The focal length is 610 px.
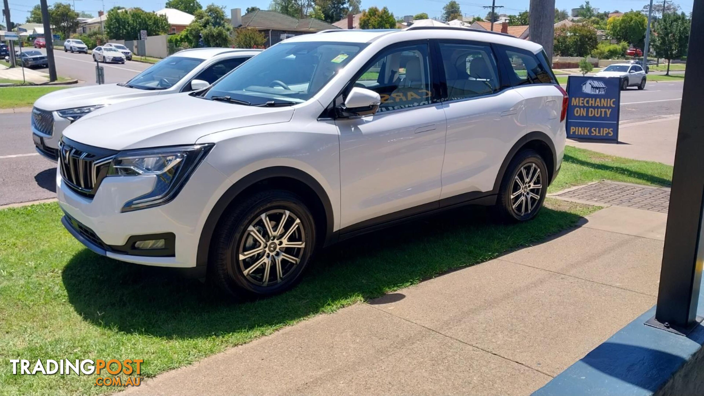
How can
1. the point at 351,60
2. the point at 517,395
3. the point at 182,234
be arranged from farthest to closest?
1. the point at 351,60
2. the point at 182,234
3. the point at 517,395

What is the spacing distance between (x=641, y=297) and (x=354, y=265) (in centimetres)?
221

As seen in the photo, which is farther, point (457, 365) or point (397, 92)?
point (397, 92)

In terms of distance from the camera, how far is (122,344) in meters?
3.66

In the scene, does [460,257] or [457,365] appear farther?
[460,257]

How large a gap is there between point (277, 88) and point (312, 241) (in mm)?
1314

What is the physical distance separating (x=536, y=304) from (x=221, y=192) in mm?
2367

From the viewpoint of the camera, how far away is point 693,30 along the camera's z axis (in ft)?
9.32

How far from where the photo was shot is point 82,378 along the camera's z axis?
10.9ft

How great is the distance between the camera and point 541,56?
6.49m

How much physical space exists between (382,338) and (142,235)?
1.66m

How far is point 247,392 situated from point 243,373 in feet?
0.65

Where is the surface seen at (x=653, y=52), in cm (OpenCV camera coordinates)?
(3558, -1719, 7231)

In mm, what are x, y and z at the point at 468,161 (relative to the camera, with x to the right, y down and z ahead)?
(1058, -335, 5551)

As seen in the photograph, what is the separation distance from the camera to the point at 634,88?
35906mm

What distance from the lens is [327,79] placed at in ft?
15.6

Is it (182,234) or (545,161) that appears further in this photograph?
(545,161)

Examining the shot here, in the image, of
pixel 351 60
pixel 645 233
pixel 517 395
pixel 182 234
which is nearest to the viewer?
pixel 517 395

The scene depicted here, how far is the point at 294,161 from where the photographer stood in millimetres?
4285

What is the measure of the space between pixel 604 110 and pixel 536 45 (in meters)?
6.94

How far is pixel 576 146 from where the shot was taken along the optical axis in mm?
12016

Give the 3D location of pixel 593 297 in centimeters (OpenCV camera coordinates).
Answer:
(179, 74, 455)

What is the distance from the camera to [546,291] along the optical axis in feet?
15.3
